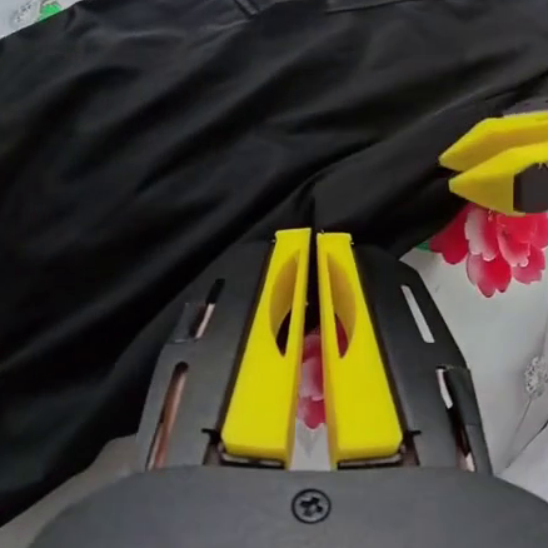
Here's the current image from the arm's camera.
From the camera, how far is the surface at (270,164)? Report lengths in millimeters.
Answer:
It's about 197 mm away.
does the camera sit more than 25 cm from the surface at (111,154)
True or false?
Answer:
False
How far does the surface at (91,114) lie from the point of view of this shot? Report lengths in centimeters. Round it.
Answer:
17 cm, roughly.
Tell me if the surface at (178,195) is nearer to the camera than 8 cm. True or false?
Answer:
False
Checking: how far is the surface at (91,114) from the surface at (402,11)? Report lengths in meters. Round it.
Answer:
My estimate is 0.25 m.
